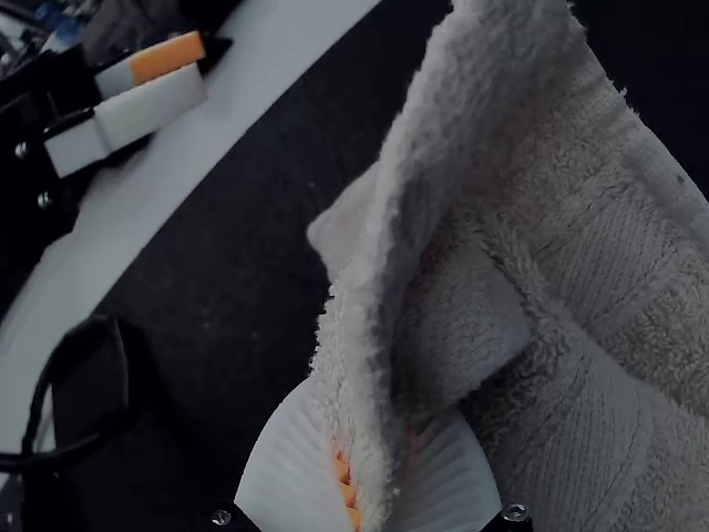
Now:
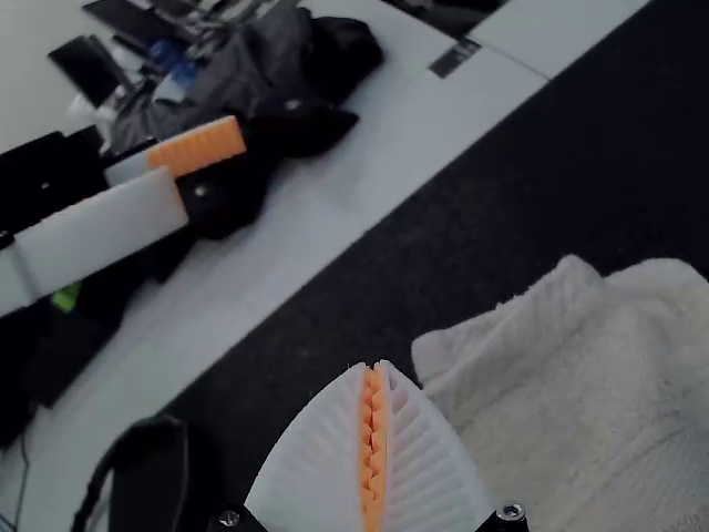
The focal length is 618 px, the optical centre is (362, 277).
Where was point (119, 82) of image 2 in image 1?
[5, 50]
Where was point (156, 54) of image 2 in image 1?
[41, 16]
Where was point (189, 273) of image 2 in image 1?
[93, 201]
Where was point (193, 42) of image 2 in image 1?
[69, 3]
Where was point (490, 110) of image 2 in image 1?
[347, 17]
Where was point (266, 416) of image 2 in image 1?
[180, 292]
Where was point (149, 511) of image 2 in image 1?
[89, 408]
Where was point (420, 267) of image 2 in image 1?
[295, 145]
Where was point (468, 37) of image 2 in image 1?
out of view
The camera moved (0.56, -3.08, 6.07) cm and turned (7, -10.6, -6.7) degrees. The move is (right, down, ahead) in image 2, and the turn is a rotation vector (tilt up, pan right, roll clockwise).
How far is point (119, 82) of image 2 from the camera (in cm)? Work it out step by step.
In image 1: (5, 50)
Lens distortion: too large to triangulate
Depth: about 221.9 cm
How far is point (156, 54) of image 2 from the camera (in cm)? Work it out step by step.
In image 1: (41, 16)
Lens distortion: too large to triangulate
Depth: about 132.8 cm
